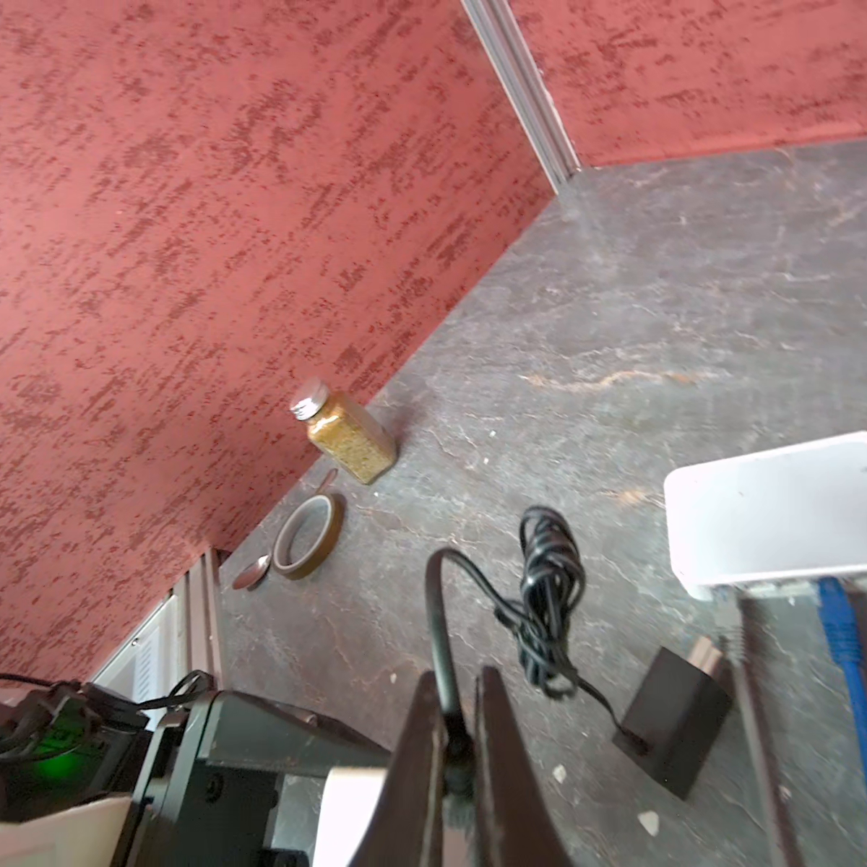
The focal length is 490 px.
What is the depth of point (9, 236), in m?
0.484
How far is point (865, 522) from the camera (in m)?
0.227
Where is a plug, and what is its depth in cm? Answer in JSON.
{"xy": [678, 709], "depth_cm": 22.1}
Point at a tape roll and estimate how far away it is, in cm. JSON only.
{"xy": [326, 503], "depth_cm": 53.4}
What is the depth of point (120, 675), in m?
0.599
